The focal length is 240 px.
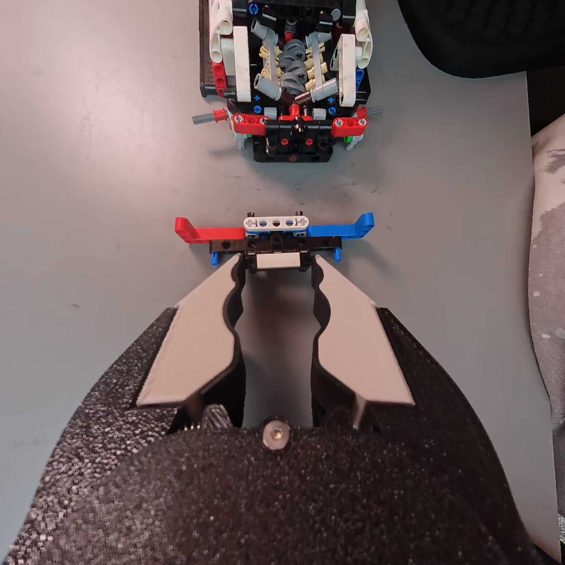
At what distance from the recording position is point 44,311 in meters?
0.14

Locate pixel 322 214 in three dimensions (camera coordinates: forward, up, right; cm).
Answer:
(17.2, 4.9, 2.9)

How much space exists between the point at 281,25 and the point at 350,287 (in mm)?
168

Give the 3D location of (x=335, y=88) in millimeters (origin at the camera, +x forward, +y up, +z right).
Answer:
(145, 119, 32)

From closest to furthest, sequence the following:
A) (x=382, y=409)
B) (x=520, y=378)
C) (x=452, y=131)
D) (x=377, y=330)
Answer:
(x=382, y=409), (x=377, y=330), (x=520, y=378), (x=452, y=131)

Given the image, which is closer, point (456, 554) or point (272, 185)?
point (456, 554)

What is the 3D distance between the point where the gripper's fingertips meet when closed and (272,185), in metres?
0.06

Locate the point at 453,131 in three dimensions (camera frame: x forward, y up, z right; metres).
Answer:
(0.194, 0.123, 0.140)

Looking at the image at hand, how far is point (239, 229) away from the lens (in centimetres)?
15.2

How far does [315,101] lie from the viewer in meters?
0.15

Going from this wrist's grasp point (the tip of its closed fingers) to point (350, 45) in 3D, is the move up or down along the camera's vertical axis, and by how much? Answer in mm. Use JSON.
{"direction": "up", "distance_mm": 127}

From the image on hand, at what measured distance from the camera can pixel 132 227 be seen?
157 mm

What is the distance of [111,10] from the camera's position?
0.18 meters

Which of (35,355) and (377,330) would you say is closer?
(377,330)

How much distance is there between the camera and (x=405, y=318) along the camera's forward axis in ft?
0.54

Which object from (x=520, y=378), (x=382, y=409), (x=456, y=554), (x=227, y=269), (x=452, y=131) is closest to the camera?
(x=456, y=554)

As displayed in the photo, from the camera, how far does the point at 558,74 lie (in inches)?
11.19

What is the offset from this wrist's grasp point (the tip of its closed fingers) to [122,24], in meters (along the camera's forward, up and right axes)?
(0.027, 0.181, -0.122)

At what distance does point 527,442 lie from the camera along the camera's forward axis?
157mm

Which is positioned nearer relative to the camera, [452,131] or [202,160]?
[202,160]

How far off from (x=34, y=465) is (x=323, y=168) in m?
0.25

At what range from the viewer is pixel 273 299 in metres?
0.16

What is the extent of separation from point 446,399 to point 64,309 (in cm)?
19.5

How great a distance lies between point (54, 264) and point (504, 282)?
308mm

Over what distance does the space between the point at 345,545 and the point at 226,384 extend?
0.04 m

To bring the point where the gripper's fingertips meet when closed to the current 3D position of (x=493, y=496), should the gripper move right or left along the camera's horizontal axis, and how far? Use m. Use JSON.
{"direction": "right", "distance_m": 0.041}

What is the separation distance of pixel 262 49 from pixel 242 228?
0.11m
